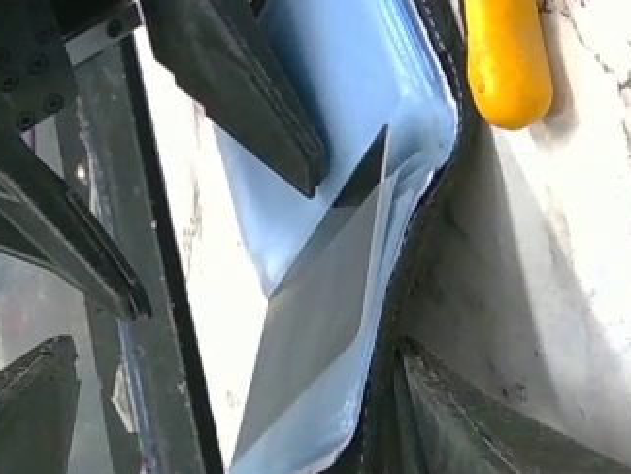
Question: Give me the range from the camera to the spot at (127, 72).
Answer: Its depth is about 37.4 centimetres.

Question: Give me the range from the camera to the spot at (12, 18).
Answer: Its depth is about 19.9 centimetres.

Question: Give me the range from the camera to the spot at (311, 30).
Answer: Its depth is about 19.4 centimetres.

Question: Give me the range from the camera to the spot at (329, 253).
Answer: Its depth is about 18.3 centimetres.

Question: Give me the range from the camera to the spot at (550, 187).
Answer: Its depth is about 14.6 centimetres.

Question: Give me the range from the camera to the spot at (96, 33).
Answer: Its depth is about 22.7 centimetres.

